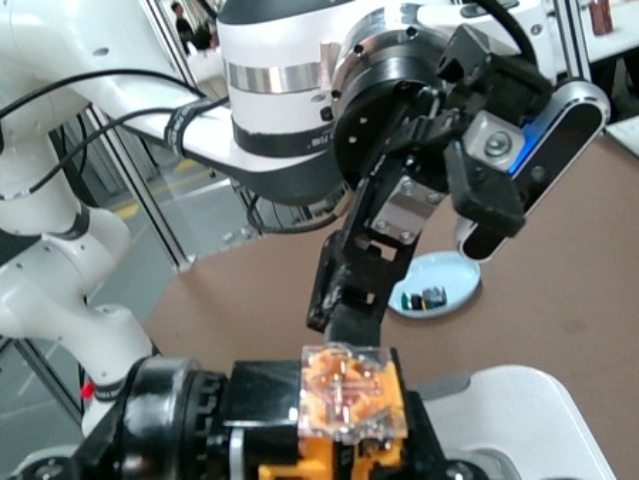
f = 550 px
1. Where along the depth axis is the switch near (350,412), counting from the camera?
124 mm.
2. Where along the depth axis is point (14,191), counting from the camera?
616 mm.
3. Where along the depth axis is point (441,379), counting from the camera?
632 mm.
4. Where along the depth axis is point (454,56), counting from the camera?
260 mm.
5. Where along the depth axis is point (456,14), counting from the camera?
303 mm.
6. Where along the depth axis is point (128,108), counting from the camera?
457 mm.
